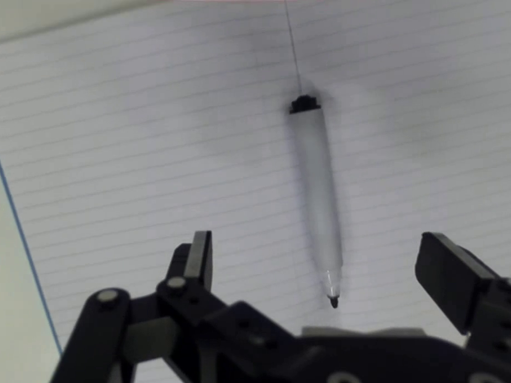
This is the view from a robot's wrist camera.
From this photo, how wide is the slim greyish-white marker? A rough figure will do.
0.02 meters

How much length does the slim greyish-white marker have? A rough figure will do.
0.12 meters

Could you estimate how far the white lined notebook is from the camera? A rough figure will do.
0.21 meters

